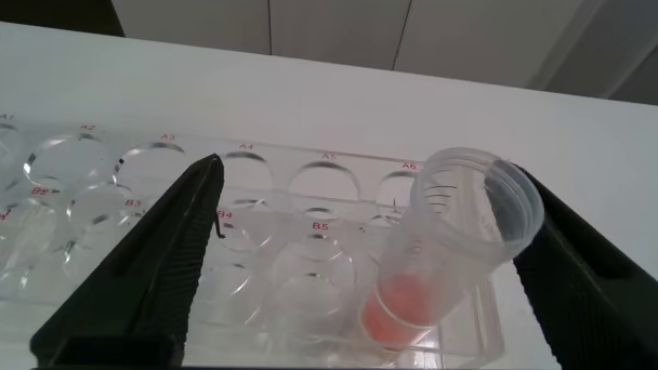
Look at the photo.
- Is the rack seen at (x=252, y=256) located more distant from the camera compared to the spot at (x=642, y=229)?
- No
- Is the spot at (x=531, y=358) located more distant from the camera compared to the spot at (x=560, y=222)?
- Yes
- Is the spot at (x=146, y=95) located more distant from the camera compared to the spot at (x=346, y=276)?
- Yes
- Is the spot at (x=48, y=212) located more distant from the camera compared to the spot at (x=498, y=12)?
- No
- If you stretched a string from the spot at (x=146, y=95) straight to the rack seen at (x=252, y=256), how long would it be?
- About 195 millimetres
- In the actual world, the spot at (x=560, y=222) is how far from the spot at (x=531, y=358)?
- About 125 millimetres
